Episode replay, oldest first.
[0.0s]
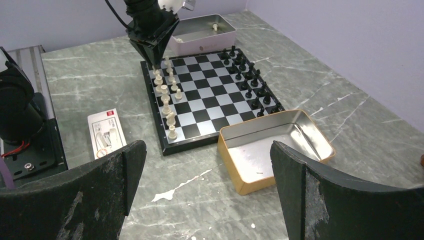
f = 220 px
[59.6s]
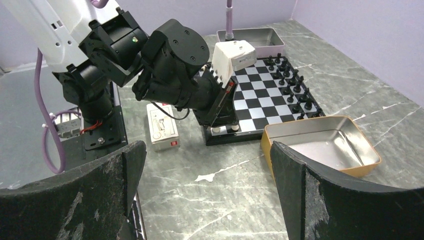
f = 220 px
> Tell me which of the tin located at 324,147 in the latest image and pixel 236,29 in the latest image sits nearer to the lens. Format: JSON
{"result": "tin located at 324,147 in the latest image"}
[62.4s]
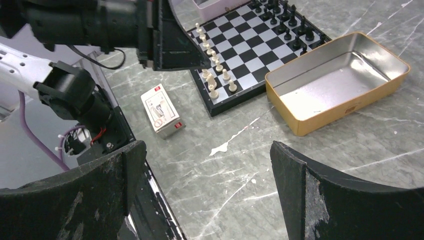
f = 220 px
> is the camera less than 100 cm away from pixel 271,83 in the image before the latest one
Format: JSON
{"result": true}
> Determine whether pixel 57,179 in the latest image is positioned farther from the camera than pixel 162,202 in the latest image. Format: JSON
{"result": false}
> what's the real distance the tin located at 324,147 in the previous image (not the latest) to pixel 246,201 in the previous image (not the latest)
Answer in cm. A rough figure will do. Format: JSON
{"result_cm": 21}
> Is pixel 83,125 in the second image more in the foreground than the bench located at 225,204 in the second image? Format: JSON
{"result": false}
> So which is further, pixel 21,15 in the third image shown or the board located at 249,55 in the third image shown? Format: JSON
{"result": "board located at 249,55 in the third image shown"}
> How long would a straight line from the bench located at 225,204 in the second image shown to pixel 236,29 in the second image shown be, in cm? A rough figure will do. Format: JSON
{"result_cm": 56}
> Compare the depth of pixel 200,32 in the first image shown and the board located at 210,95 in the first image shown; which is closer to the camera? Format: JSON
{"result": "board located at 210,95 in the first image shown"}
